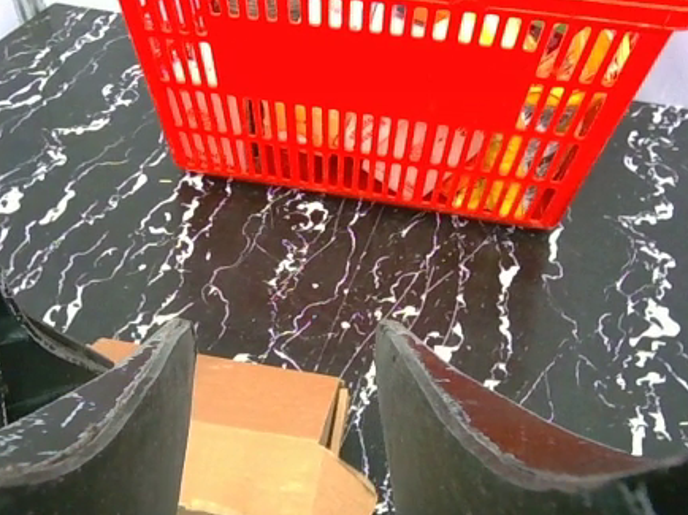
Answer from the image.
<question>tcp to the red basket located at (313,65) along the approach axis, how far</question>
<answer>357 mm.</answer>
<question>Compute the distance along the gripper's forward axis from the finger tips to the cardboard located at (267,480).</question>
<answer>32 mm.</answer>
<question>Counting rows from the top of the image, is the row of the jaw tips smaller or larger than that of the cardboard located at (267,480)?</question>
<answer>Smaller.</answer>
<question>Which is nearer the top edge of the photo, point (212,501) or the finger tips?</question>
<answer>The finger tips.</answer>
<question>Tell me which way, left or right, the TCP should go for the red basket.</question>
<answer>Right.</answer>
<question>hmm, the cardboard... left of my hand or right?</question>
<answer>Left.</answer>
